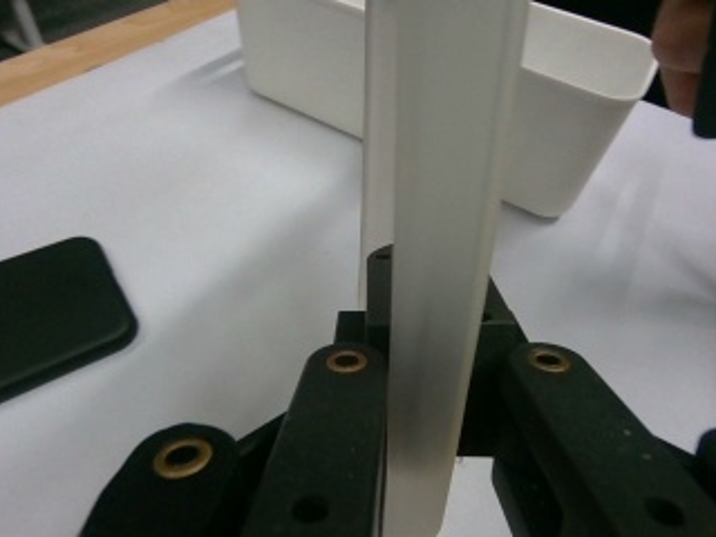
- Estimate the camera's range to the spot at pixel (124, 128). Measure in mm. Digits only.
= 350
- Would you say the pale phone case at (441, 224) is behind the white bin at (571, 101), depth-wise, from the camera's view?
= No.
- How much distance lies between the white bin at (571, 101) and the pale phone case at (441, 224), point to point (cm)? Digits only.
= 24
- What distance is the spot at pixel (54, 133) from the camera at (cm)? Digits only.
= 34
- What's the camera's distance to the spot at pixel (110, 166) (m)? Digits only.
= 0.32
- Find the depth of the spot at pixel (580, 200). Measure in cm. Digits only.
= 34
